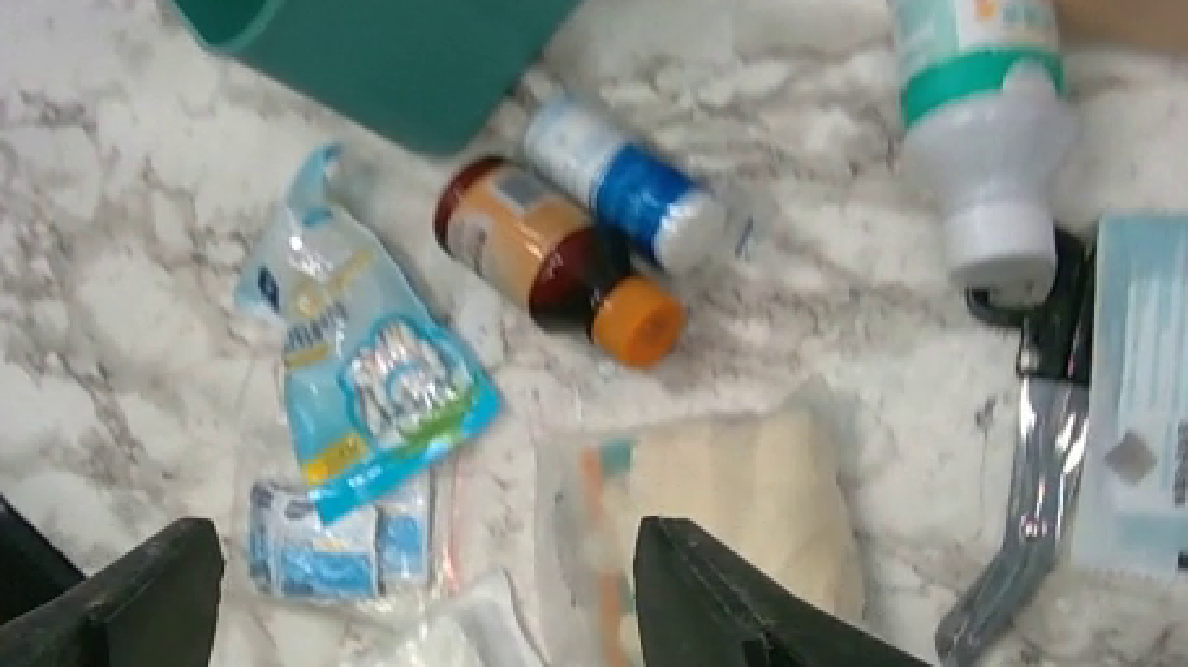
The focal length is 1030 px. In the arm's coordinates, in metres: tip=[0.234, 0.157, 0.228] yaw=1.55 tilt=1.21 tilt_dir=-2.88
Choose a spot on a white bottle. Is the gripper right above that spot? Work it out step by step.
White bottle: at (980, 74)
Where the gripper would land: (853, 591)
Error right in the picture ≈ 0.061 m
Error up in the picture ≈ 0.136 m
Picture right, in the arm's axes = (cos(yaw), sin(yaw)) = (cos(1.55), sin(1.55)) = (0.021, 1.000)
Picture up, in the arm's axes = (-sin(yaw), cos(yaw)) = (-1.000, 0.021)
Move = error right × picture right + error up × picture up = 0.061 × (0.021, 1.000) + 0.136 × (-1.000, 0.021) = (-0.135, 0.064) m
Goal = tip + move = (0.234, 0.157) + (-0.135, 0.064) = (0.099, 0.221) m
Distance to move = √((-0.135)² + 0.064²) = 0.149 m
Lined up (within 0.02 m)? 0.149 ≥ 0.02, so no
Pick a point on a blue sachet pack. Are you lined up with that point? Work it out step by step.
Blue sachet pack: at (384, 389)
Where the gripper would land: (853, 591)
Error right in the picture ≈ -0.175 m
Error up in the picture ≈ 0.087 m
Picture right, in the arm's axes = (cos(yaw), sin(yaw)) = (cos(1.55), sin(1.55)) = (0.021, 1.000)
Picture up, in the arm's axes = (-sin(yaw), cos(yaw)) = (-1.000, 0.021)
Move = error right × picture right + error up × picture up = -0.175 × (0.021, 1.000) + 0.087 × (-1.000, 0.021) = (-0.091, -0.173) m
Goal = tip + move = (0.234, 0.157) + (-0.091, -0.173) = (0.143, -0.016) m
Distance to move = √((-0.091)² + (-0.173)²) = 0.195 m
Lined up (within 0.02 m)? 0.195 ≥ 0.02, so no
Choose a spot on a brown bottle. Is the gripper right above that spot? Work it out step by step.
Brown bottle: at (506, 225)
Where the gripper would land: (853, 591)
Error right in the picture ≈ -0.097 m
Error up in the picture ≈ 0.132 m
Picture right, in the arm's axes = (cos(yaw), sin(yaw)) = (cos(1.55), sin(1.55)) = (0.021, 1.000)
Picture up, in the arm's axes = (-sin(yaw), cos(yaw)) = (-1.000, 0.021)
Move = error right × picture right + error up × picture up = -0.097 × (0.021, 1.000) + 0.132 × (-1.000, 0.021) = (-0.134, -0.094) m
Goal = tip + move = (0.234, 0.157) + (-0.134, -0.094) = (0.100, 0.063) m
Distance to move = √((-0.134)² + (-0.094)²) = 0.164 m
Lined up (within 0.02 m)? 0.164 ≥ 0.02, so no
